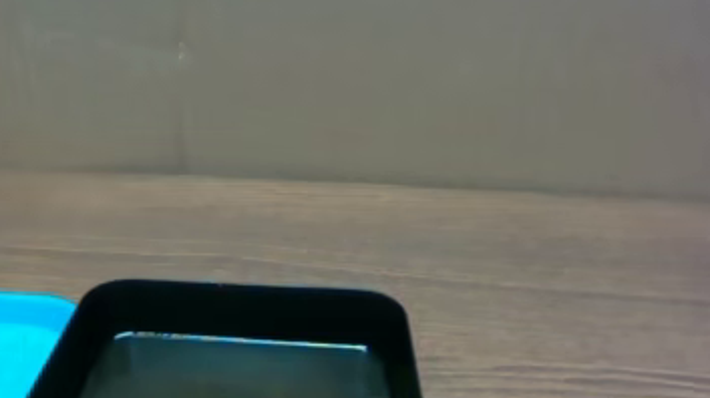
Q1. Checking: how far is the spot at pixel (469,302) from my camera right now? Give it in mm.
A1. Roughly 464 mm.

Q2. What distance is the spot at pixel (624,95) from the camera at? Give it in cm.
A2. It's about 61.1 cm away.

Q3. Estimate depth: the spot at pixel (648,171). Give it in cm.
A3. The depth is 64.3 cm.

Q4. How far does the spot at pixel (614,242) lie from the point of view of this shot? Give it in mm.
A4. Looks like 561 mm.

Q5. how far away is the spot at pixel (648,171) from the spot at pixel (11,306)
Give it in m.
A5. Roughly 0.552 m.

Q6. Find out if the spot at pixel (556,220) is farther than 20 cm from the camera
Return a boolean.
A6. True

